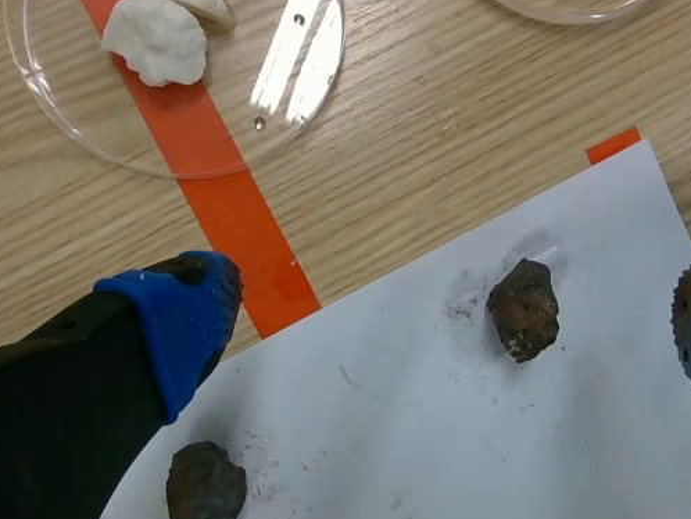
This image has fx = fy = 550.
Query: Any idea how wide the dark rock is?
(a) 38 mm
(b) 19 mm
(c) 77 mm
Result: b
Query: Depth to the petri dish, please.
(a) 884 mm
(b) 156 mm
(c) 278 mm
(d) 495 mm
Result: b
Query: Could you estimate how far the dark rock is from the camera?
(a) 100 mm
(b) 152 mm
Result: b
